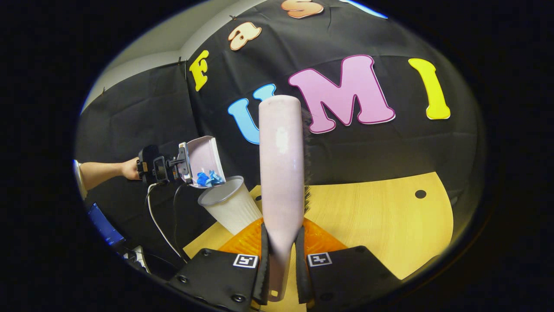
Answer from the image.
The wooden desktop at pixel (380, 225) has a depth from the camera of 0.30 m.
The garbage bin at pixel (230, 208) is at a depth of 0.43 m.
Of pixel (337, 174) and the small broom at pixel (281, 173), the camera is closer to the small broom at pixel (281, 173).
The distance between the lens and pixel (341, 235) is 0.34 m.
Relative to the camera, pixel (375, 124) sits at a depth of 0.42 m.
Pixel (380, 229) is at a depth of 0.28 m.
